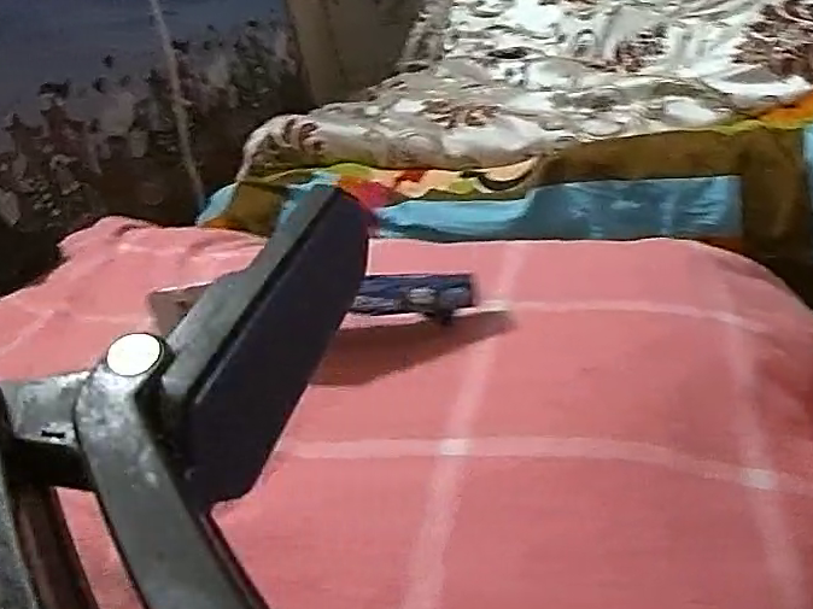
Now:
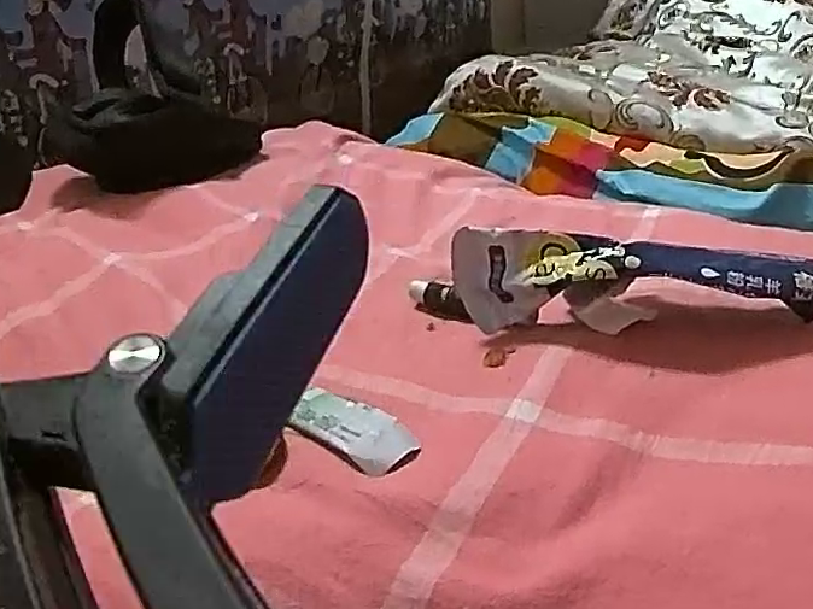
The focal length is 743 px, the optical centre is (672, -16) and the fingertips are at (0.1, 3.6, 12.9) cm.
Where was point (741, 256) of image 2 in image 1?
[404, 278]
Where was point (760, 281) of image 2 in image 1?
[377, 306]
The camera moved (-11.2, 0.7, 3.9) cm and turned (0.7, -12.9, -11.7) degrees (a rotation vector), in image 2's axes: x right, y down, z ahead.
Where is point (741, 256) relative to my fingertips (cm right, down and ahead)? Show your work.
Same point in image 1: (404, 278)
Lens distortion: too large to triangulate
Estimated depth ≈ 26.1 cm
Right of the camera ≈ 2.5 cm
Down from the camera ≈ 10.1 cm
From the fingertips = (right, down, depth) - fingertips = (2.5, 10.1, 26.1) - (0.1, 3.6, 12.9) = (2.4, 6.5, 13.2) cm
Is that point where the fingertips would close? no
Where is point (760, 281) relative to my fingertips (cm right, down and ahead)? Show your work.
Same point in image 1: (377, 306)
Lens distortion: too large to triangulate
Estimated depth ≈ 24.8 cm
Right of the camera ≈ 3.1 cm
Down from the camera ≈ 10.6 cm
From the fingertips = (right, down, depth) - fingertips = (3.1, 10.6, 24.8) - (0.1, 3.6, 12.9) = (3.0, 7.0, 11.9) cm
Is that point where the fingertips would close? no
